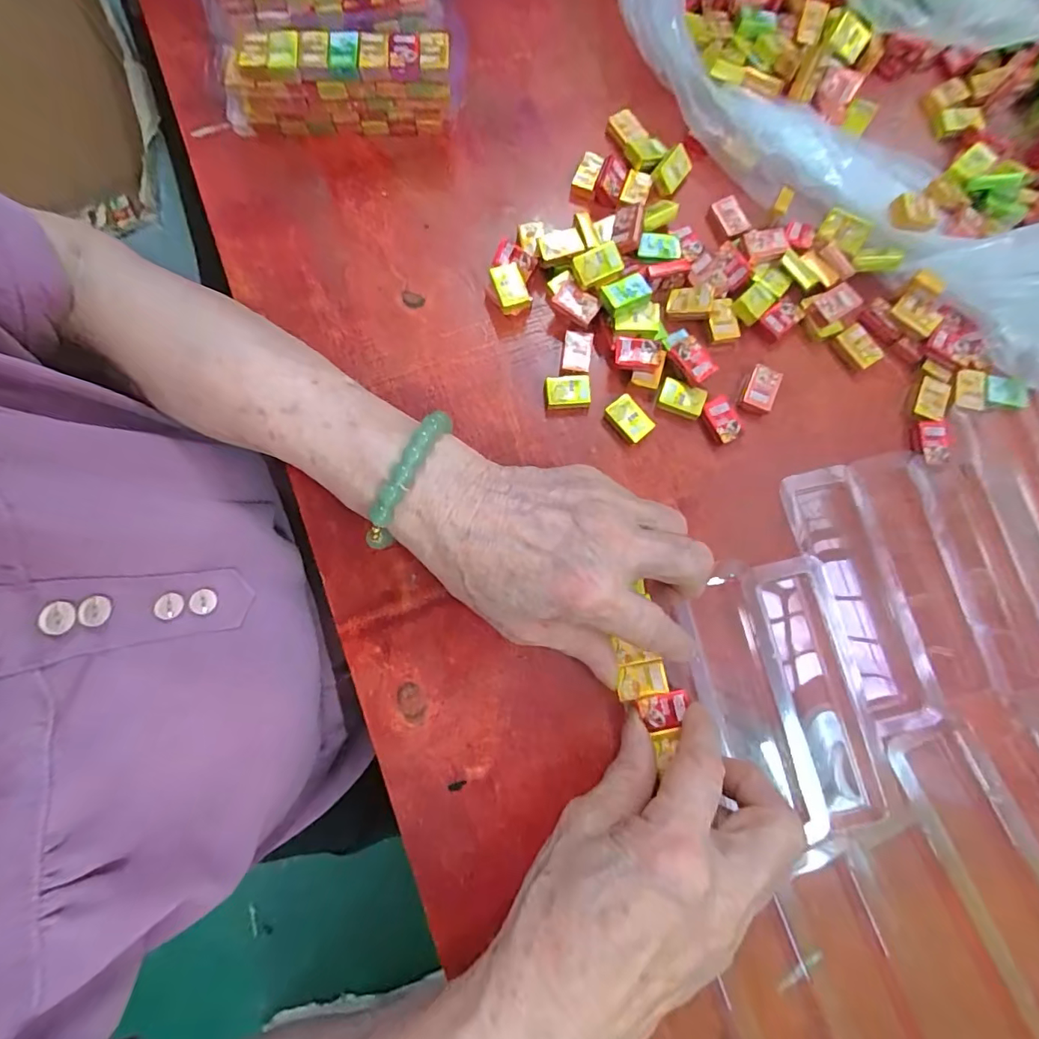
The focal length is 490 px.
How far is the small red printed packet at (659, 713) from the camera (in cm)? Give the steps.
Edges: (639, 715), (689, 702)
True span: about 2.5 cm
Apparent span = sqrt((689 - 639)^2 + (715 - 702)^2) = 52 px
Depth = focal length * true span / apparent span = 490 * 2.5 / 52 = 23.6 cm
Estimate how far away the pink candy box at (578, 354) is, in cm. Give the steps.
Edges: (576, 331), (576, 374)
True span: about 2.5 cm
Apparent span = 374 - 331 = 43 px
Depth = focal length * true span / apparent span = 490 * 2.5 / 43 = 28.5 cm
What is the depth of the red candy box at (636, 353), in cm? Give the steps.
Edges: (612, 351), (659, 351)
True span: about 2.7 cm
Apparent span = 659 - 612 = 47 px
Depth = focal length * true span / apparent span = 490 * 2.7 / 47 = 28.1 cm
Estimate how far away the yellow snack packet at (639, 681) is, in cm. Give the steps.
Edges: (617, 681), (668, 681)
True span: about 2.5 cm
Apparent span = 668 - 617 = 51 px
Depth = focal length * true span / apparent span = 490 * 2.5 / 51 = 24.0 cm
